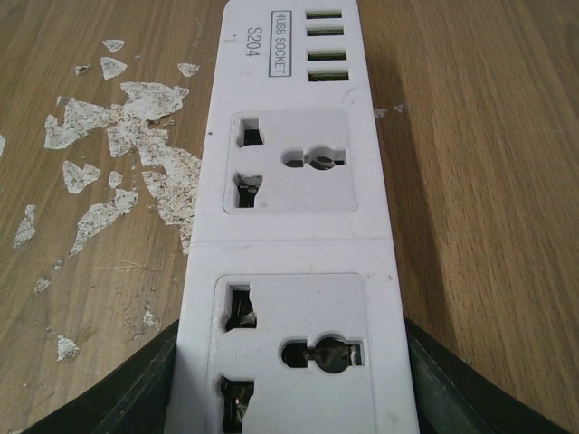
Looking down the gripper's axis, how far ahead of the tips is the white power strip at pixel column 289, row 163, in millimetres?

25

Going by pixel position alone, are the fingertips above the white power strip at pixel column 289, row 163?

no

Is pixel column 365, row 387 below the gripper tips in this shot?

yes

